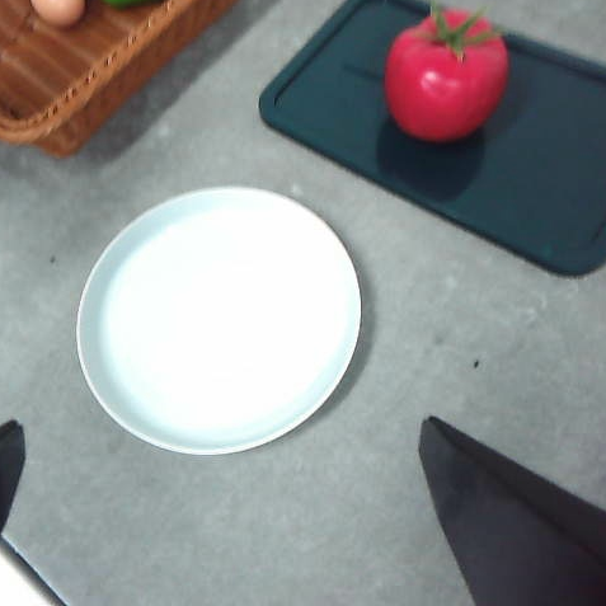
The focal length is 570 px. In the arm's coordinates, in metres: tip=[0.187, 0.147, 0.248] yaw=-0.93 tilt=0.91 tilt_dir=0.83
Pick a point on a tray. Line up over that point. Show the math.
Tray: at (543, 161)
Where the gripper would land: (313, 553)
Offset right in the picture ≈ 0.172 m
Offset up in the picture ≈ 0.240 m
Picture right, in the arm's axes = (cos(yaw), sin(yaw)) = (cos(-0.93), sin(-0.93)) = (0.598, -0.802)
Picture up, in the arm's axes = (-sin(yaw), cos(yaw)) = (0.802, 0.598)
Move = offset right × picture right + offset up × picture up = 0.172 × (0.598, -0.802) + 0.240 × (0.802, 0.598) = (0.295, 0.006) m
Goal = tip + move = (0.187, 0.147) + (0.295, 0.006) = (0.482, 0.153) m
Length of the move = √(0.295² + 0.006²) = 0.295 m
Lined up already (within 0.02 m)? 0.295 ≥ 0.02, so no
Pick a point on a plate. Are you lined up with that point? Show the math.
Plate: at (219, 318)
Where the gripper would land: (313, 553)
Offset right in the picture ≈ -0.051 m
Offset up in the picture ≈ 0.143 m
Picture right, in the arm's axes = (cos(yaw), sin(yaw)) = (cos(-0.93), sin(-0.93)) = (0.598, -0.802)
Picture up, in the arm's axes = (-sin(yaw), cos(yaw)) = (0.802, 0.598)
Move = offset right × picture right + offset up × picture up = -0.051 × (0.598, -0.802) + 0.143 × (0.802, 0.598) = (0.084, 0.126) m
Goal = tip + move = (0.187, 0.147) + (0.084, 0.126) = (0.271, 0.273) m
Length of the move = √(0.084² + 0.126²) = 0.151 m
Lined up (within 0.02 m)? 0.151 ≥ 0.02, so no
